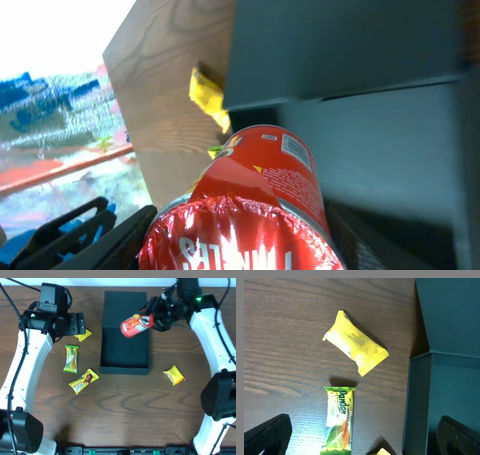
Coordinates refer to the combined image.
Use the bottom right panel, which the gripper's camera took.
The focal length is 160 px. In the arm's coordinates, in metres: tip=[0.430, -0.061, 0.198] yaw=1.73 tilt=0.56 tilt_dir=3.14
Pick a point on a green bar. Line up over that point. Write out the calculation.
Green bar: at (339, 420)
Where the gripper would land: (351, 396)
Gap right in the image ≈ -0.020 m
Gap up in the image ≈ -0.042 m
Image right, in the arm's axes = (cos(yaw), sin(yaw)) = (cos(1.73), sin(1.73)) = (-0.159, 0.987)
Image up, in the arm's axes = (-sin(yaw), cos(yaw)) = (-0.987, -0.159)
Move = gap right × image right + gap up × image up = -0.020 × (-0.159, 0.987) + (-0.042) × (-0.987, -0.159) = (0.045, -0.013) m
New position = tip + move = (0.430, -0.061) + (0.045, -0.013) = (0.475, -0.074) m
Length of the move = √(0.045² + (-0.013)²) = 0.047 m
Already lined up (within 0.02 m)? 0.047 ≥ 0.02, so no
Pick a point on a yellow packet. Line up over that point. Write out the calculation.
Yellow packet: at (355, 343)
Where the gripper would land: (351, 396)
Gap right in the image ≈ 0.004 m
Gap up in the image ≈ 0.090 m
Image right, in the arm's axes = (cos(yaw), sin(yaw)) = (cos(1.73), sin(1.73)) = (-0.159, 0.987)
Image up, in the arm's axes = (-sin(yaw), cos(yaw)) = (-0.987, -0.159)
Move = gap right × image right + gap up × image up = 0.004 × (-0.159, 0.987) + 0.090 × (-0.987, -0.159) = (-0.089, -0.010) m
New position = tip + move = (0.430, -0.061) + (-0.089, -0.010) = (0.341, -0.071) m
Length of the move = √((-0.089)² + (-0.010)²) = 0.090 m
Already lined up (within 0.02 m)? 0.090 ≥ 0.02, so no
